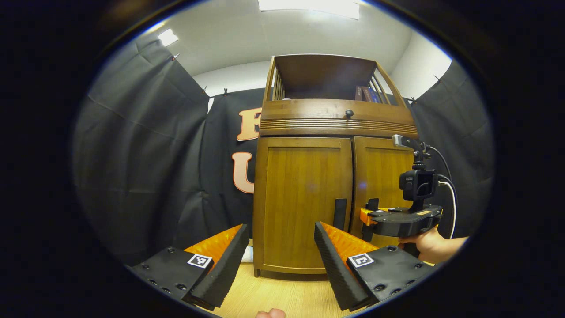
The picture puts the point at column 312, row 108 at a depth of 17.4 inches.
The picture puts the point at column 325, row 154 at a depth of 15.9 inches.
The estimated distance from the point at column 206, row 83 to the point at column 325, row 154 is 117.6 inches.
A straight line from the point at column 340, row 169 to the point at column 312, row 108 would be 9.8 inches long.
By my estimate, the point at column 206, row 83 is 84.8 inches from the camera.
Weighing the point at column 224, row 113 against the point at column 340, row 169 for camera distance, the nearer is the point at column 340, row 169.
